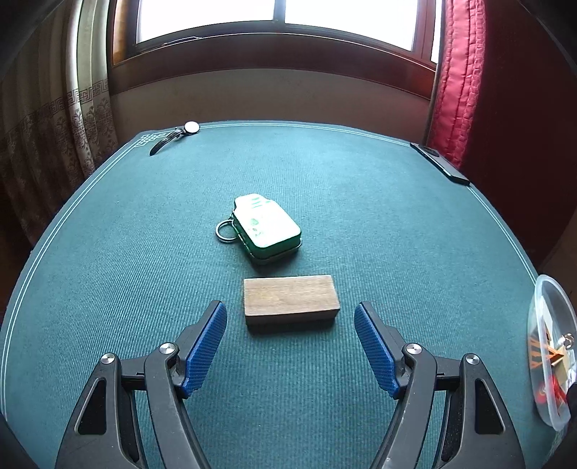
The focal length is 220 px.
How long is the brown wooden block, as best you can tell in mm? A rough figure will do. Return JSON.
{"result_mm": 60}
What's the camera's distance to the dark phone in mm? A rough figure will do. Return JSON.
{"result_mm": 369}
teleop here, will the brown wooden block fit between the pads at 60 millimeters open? Return JSON.
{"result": true}
how far away is the wristwatch at (177, 135) from the dark phone at (437, 162)
Answer in mm. A rough figure will do. Return JSON.
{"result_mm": 519}
Tell me: the brown wooden block or the wristwatch, which is nearer the camera? Return JSON.
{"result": "brown wooden block"}
